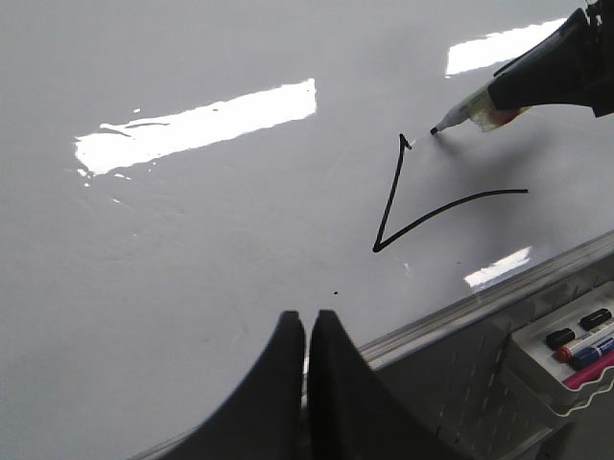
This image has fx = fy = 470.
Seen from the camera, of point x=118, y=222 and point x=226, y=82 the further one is point x=226, y=82.
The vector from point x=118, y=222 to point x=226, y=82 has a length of 131 mm.
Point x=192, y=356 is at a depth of 293 mm.
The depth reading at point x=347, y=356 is 89 mm.
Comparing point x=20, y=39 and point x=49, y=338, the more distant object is point x=20, y=39.
